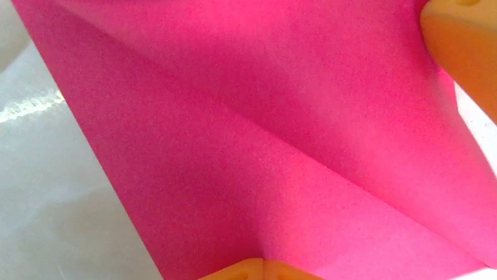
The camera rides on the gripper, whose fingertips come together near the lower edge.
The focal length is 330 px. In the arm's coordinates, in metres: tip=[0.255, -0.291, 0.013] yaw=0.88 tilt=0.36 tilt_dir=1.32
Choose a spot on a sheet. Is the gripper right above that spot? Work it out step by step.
Sheet: pixel (275, 119)
Spot straight below the gripper: (262, 272)
Gap right in the picture ≈ 0.002 m
Gap up in the picture ≈ 0.045 m
Picture right, in the arm's axes = (cos(yaw), sin(yaw)) = (cos(0.88), sin(0.88)) = (0.637, 0.771)
Picture up, in the arm's axes = (-sin(yaw), cos(yaw)) = (-0.771, 0.637)
Move = gap right × picture right + gap up × picture up = 0.002 × (0.637, 0.771) + 0.045 × (-0.771, 0.637) = (-0.033, 0.030) m
New position = tip + move = (0.255, -0.291) + (-0.033, 0.030) = (0.222, -0.261) m
Length of the move = √((-0.033)² + 0.030²) = 0.045 m
Lined up (within 0.02 m)? 0.045 ≥ 0.02, so no
